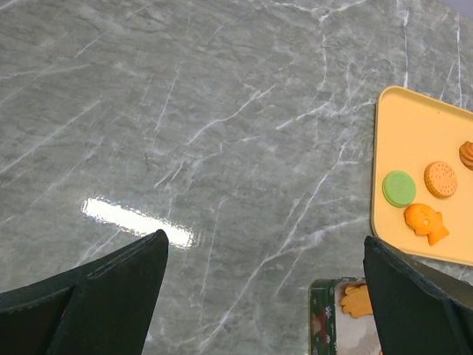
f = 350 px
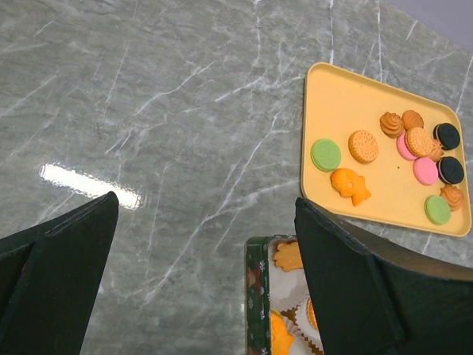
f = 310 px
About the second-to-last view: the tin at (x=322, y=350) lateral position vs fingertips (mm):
47 right
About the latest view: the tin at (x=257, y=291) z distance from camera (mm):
325
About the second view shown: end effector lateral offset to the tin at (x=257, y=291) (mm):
47 right
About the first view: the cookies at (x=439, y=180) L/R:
right
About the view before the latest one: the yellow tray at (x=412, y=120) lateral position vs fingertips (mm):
185 right
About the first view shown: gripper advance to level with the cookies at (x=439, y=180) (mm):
224
